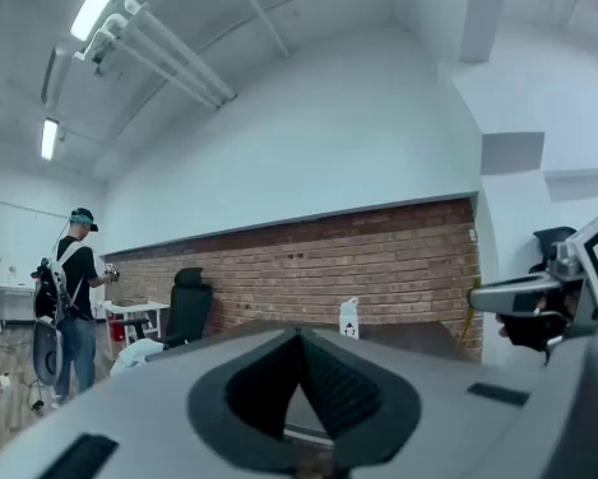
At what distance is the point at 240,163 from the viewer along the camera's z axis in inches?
56.16

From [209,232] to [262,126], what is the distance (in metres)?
0.957

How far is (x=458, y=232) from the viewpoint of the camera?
894mm

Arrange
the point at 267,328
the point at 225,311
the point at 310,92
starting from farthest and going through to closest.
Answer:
1. the point at 225,311
2. the point at 310,92
3. the point at 267,328

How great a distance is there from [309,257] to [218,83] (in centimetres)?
183.6

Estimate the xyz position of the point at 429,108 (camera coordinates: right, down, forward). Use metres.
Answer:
(0.786, -0.785, 0.886)

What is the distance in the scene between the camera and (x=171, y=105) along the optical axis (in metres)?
1.864

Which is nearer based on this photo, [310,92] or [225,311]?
[310,92]

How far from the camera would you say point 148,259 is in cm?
215.3

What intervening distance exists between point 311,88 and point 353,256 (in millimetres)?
1302

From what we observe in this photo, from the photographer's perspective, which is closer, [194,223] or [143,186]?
[194,223]

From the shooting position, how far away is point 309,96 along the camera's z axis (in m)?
1.248

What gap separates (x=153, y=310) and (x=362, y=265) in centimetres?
208.2

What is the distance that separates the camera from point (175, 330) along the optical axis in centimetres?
134.6

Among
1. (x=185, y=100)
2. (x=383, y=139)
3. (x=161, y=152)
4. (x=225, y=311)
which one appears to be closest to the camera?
(x=383, y=139)

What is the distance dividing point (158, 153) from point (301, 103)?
2.169 meters

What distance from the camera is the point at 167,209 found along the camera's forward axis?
1.811 metres

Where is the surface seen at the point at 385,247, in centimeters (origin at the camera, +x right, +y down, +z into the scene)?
(50.2, 5.0, 105.7)

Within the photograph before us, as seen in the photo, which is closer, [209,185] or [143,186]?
[209,185]

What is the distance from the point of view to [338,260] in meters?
1.161

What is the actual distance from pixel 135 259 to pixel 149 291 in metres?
0.689

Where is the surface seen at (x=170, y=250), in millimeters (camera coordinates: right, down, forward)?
(-1449, 129, 1931)

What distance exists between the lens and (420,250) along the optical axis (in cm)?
97.4
